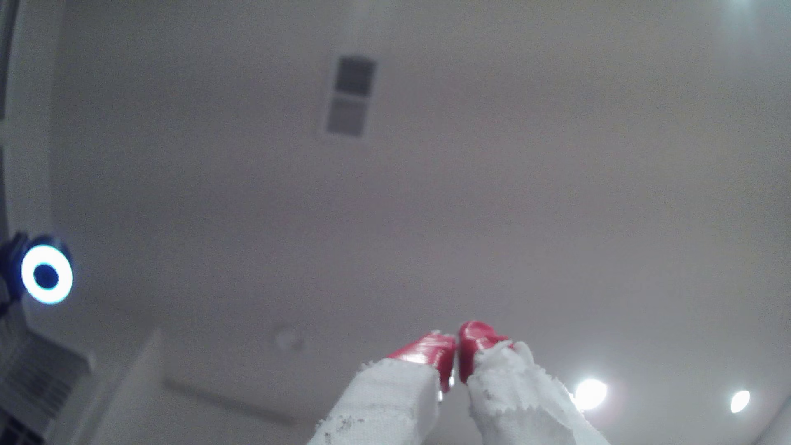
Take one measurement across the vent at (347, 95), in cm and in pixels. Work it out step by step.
True size ≈ 13.9 cm
Opposite edges: (331, 92), (370, 99)
Apparent size = √((370 − 331)² + (99 − 92)²) = 40 px
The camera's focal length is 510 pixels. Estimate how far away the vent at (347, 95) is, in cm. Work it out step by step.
Distance = focal length × true size / apparent size = 510 × 13.9 / 40 = 177.2 cm
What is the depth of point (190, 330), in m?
2.275
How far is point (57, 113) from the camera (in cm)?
186.8
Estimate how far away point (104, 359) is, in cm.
217.6
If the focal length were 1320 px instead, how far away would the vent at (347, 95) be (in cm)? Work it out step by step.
Distance = focal length × true size / apparent size = 1320 × 13.9 / 40 = 458.7 cm
